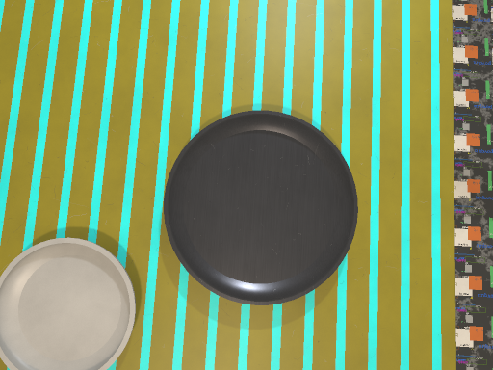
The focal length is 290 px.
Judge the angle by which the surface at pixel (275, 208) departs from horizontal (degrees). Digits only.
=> 0
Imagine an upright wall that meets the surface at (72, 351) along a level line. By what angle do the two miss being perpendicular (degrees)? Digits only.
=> 0
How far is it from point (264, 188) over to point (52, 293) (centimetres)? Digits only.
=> 23.7
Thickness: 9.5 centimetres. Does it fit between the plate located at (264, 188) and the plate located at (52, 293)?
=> nope
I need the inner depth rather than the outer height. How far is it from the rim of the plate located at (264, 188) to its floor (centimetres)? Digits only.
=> 1.5
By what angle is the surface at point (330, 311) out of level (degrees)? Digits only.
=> 0
